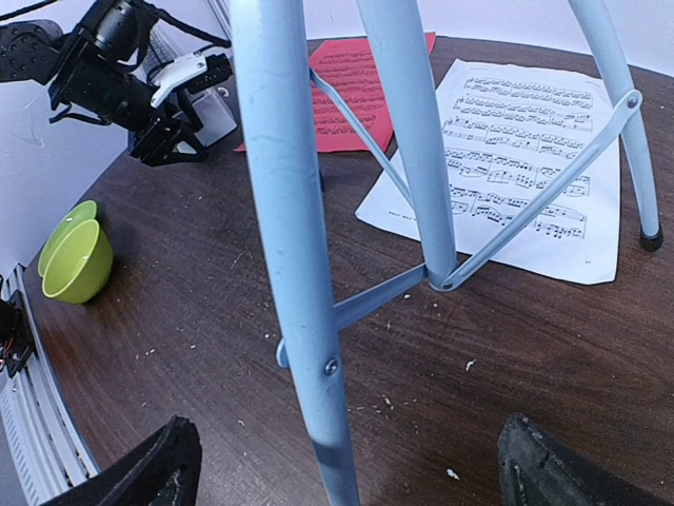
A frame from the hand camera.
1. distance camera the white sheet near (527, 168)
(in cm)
about 28.1 centimetres
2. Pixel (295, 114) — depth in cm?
about 6.0 centimetres
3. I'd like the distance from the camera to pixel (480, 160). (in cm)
about 30.2 centimetres
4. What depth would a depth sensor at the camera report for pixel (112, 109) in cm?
about 30.0 centimetres
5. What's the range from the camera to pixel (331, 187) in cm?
about 34.1 centimetres
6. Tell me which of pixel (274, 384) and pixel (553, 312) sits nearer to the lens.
pixel (553, 312)
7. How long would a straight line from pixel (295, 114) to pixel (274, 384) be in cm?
about 21.9 centimetres
